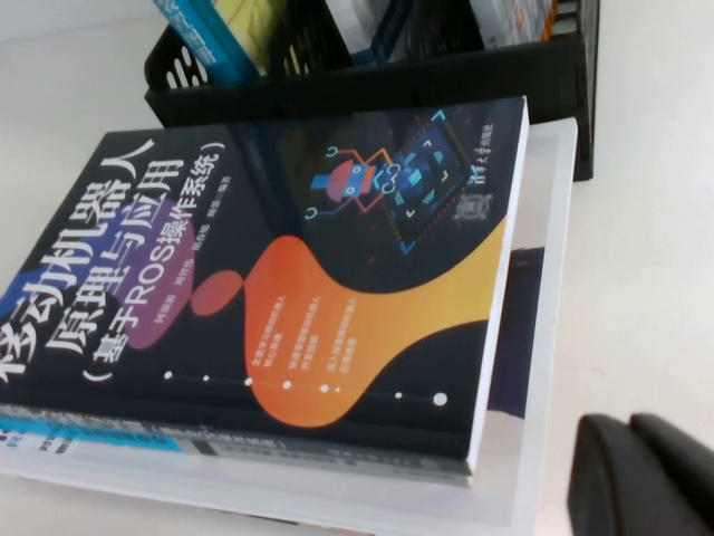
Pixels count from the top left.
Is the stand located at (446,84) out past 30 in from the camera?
nope
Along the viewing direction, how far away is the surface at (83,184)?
15.0 in
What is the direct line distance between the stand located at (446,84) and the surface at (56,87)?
15.7 in
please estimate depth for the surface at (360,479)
10.2 in
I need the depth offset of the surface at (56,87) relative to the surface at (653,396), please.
11.7 in
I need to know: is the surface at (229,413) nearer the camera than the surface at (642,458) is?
nope
